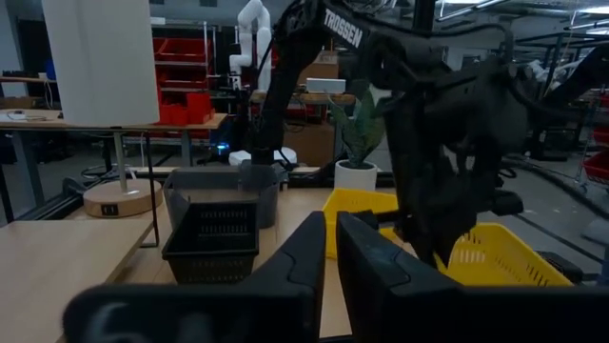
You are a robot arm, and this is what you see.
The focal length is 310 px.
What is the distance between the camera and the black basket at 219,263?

14.9 in.

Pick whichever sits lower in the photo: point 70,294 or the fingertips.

Point 70,294.

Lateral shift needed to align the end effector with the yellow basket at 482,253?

9.3 in right.

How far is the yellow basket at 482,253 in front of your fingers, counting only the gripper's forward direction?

10.7 in.

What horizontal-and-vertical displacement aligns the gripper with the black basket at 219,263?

4.7 in left; 6.9 in down.

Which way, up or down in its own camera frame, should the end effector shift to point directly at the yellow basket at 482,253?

Down.

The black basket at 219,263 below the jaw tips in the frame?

Yes.

